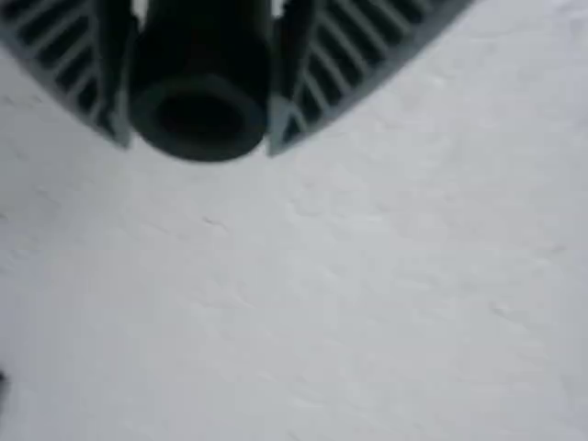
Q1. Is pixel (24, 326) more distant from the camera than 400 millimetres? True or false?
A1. False.

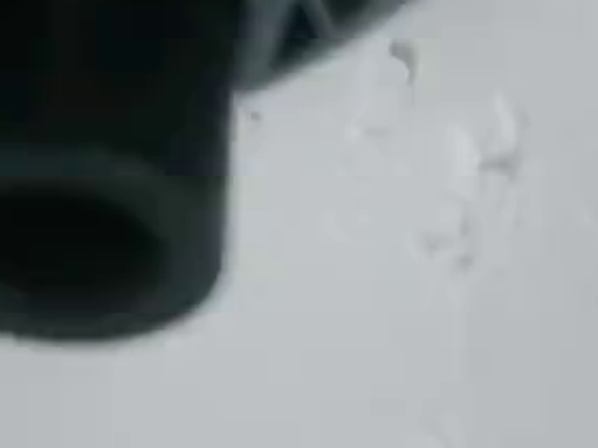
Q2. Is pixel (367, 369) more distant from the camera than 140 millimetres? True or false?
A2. True.

